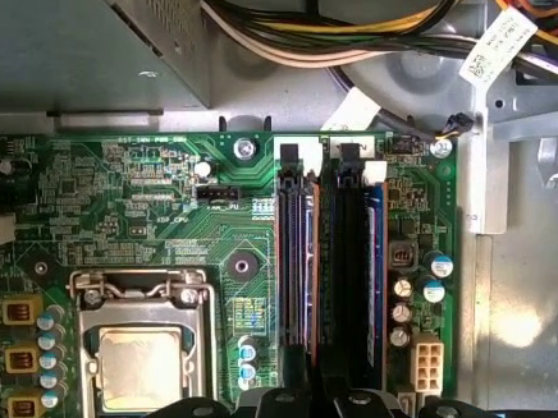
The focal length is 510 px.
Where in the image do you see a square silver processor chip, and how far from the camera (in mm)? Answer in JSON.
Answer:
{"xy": [142, 370], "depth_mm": 186}

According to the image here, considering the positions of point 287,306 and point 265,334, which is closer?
point 287,306

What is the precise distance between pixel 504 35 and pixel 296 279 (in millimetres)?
101

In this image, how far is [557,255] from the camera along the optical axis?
20.9cm

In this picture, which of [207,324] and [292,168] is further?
[207,324]

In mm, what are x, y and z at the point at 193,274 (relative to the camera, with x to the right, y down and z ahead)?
(-31, 24, 187)

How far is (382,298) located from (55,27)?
12.5cm

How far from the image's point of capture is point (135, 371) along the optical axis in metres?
0.186

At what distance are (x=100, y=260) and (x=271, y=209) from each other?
0.066 m

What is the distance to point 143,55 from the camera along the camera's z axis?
97mm

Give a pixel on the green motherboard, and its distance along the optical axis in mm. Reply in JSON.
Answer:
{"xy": [158, 217], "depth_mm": 186}

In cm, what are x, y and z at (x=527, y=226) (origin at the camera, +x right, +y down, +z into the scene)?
(10.2, 0.7, 20.7)

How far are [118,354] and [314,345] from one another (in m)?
0.075

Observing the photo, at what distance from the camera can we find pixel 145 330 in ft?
0.607

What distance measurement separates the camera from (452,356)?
202mm

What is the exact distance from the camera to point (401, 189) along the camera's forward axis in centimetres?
18.8

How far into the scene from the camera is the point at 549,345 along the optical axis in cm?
21.2

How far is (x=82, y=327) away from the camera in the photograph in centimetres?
18.4

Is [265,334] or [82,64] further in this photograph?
[265,334]
